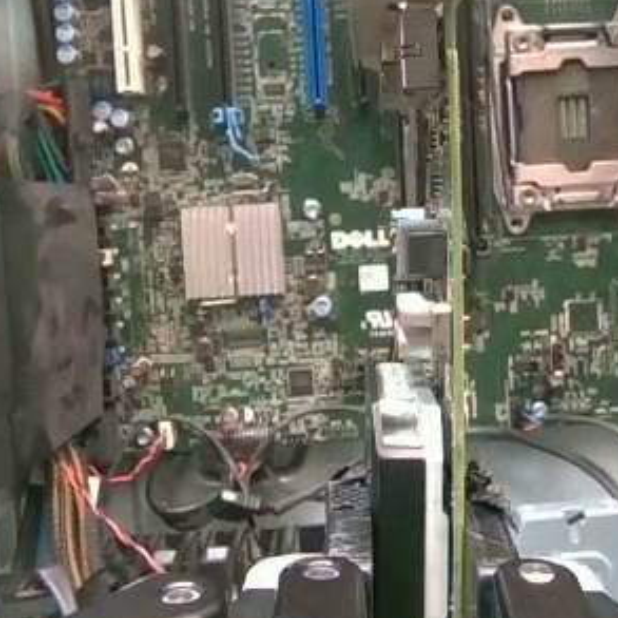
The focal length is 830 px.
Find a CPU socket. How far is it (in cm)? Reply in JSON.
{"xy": [570, 87], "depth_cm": 37.7}
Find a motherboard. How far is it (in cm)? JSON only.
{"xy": [275, 203], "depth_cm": 37.3}
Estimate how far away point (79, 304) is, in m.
0.325
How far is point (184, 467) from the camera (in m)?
0.383
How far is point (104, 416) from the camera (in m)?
0.362
